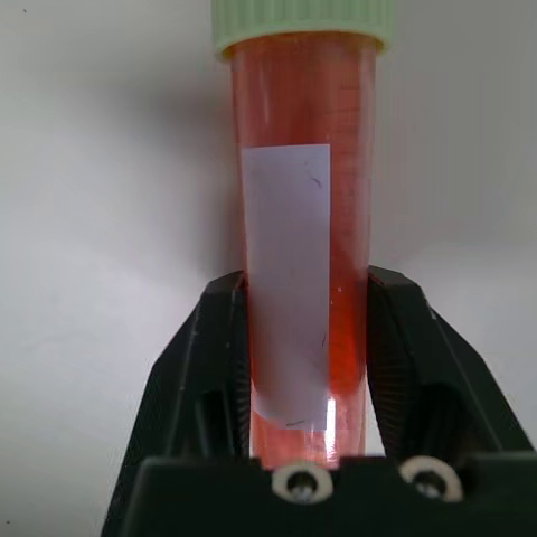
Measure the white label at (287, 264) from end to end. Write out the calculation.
Physical span ≈ 5.6 cm
Edge pixels: (285, 146), (292, 427)
Span in pixels = √((292 - 285)² + (427 - 146)²) = 281 px
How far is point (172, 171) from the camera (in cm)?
9.5
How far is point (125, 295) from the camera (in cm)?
10.3
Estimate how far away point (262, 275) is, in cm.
8.6
